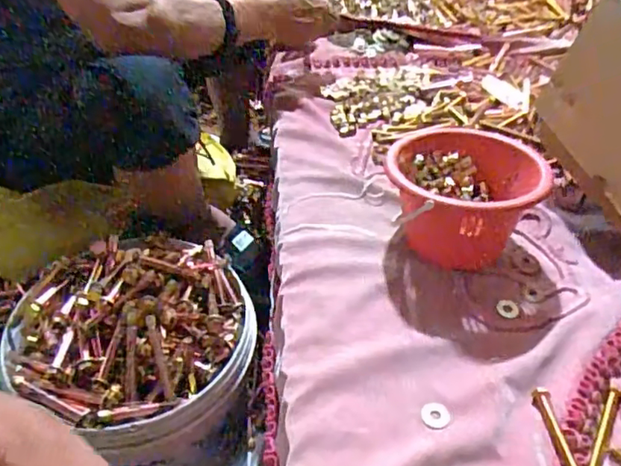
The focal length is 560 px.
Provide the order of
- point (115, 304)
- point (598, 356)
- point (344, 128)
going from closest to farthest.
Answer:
point (598, 356) → point (115, 304) → point (344, 128)

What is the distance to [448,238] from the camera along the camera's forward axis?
67.3 cm

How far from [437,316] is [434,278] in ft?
0.188

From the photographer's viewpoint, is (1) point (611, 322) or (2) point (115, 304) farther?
(2) point (115, 304)

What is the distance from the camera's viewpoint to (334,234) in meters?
0.695

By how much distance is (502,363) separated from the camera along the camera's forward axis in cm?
55.8

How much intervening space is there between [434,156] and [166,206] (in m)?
0.536

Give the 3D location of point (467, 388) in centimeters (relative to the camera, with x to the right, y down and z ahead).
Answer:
(14.9, 14.8, 53.6)

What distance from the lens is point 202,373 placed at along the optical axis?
0.670 metres

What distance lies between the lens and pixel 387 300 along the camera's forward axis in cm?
62.5

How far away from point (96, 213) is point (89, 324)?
455 millimetres

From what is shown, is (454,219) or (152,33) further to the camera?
(152,33)

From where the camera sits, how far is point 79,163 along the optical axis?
3.353 ft

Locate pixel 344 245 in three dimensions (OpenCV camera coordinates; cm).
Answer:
(4.1, 1.5, 68.2)

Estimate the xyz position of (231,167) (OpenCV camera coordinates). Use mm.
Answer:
(-146, -120, 1036)

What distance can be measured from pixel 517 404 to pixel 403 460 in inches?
5.00

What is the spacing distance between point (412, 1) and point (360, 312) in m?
0.792

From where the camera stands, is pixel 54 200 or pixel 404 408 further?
pixel 54 200

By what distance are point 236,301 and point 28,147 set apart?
52.6 centimetres

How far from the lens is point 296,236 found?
0.692m

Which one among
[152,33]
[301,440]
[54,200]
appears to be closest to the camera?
[301,440]

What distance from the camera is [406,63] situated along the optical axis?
3.318 feet

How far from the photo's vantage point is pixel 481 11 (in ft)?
3.986
